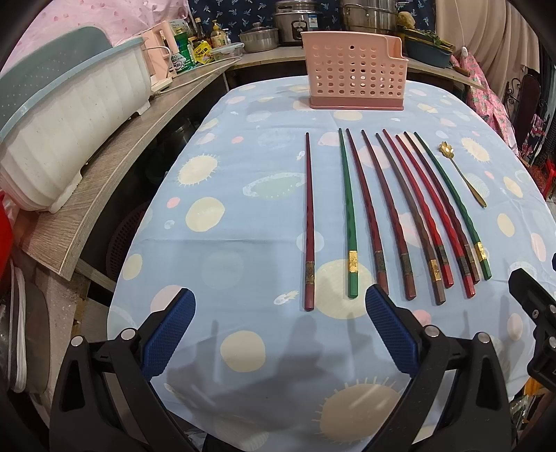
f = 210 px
Estimate the real-world distance between the spot at pixel x=309, y=400 and the spot at pixel x=337, y=253.
12.2 cm.
Camera distance of the spot at pixel x=309, y=400?
11.2 cm.
How much distance separates the camera from the spot at pixel x=290, y=268?
17.8 cm.
which is nearer, the spot at pixel x=386, y=134 or the spot at pixel x=337, y=253
The spot at pixel x=337, y=253.
